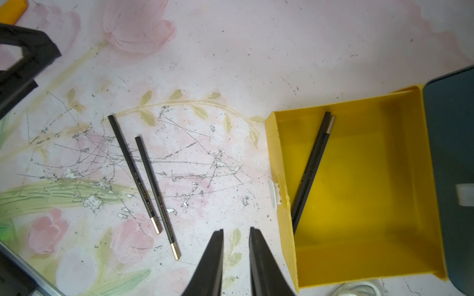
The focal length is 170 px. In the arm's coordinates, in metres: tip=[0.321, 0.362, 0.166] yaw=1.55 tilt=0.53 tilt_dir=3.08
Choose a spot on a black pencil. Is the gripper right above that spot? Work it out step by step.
Black pencil: at (328, 119)
Spot straight below the gripper: (233, 188)
Error right in the picture ≈ 0.132 m
Error up in the picture ≈ 0.094 m
Picture right, in the arm's axes = (cos(yaw), sin(yaw)) = (cos(1.55), sin(1.55)) = (0.021, 1.000)
Picture up, in the arm's axes = (-sin(yaw), cos(yaw)) = (-1.000, 0.021)
Move = error right * picture right + error up * picture up = 0.132 * (0.021, 1.000) + 0.094 * (-1.000, 0.021) = (-0.091, 0.134) m
New position = tip + move = (0.321, 0.362) + (-0.091, 0.134) = (0.230, 0.496) m
Length of the move = sqrt((-0.091)^2 + 0.134^2) = 0.162 m
Lined up (within 0.02 m)? 0.162 >= 0.02, so no
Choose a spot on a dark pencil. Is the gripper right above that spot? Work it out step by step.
Dark pencil: at (145, 160)
Spot straight below the gripper: (233, 188)
Error right in the picture ≈ -0.128 m
Error up in the picture ≈ 0.038 m
Picture right, in the arm's axes = (cos(yaw), sin(yaw)) = (cos(1.55), sin(1.55)) = (0.021, 1.000)
Picture up, in the arm's axes = (-sin(yaw), cos(yaw)) = (-1.000, 0.021)
Move = error right * picture right + error up * picture up = -0.128 * (0.021, 1.000) + 0.038 * (-1.000, 0.021) = (-0.041, -0.127) m
New position = tip + move = (0.321, 0.362) + (-0.041, -0.127) = (0.280, 0.235) m
Length of the move = sqrt((-0.041)^2 + (-0.127)^2) = 0.133 m
Lined up (within 0.02 m)? 0.133 >= 0.02, so no
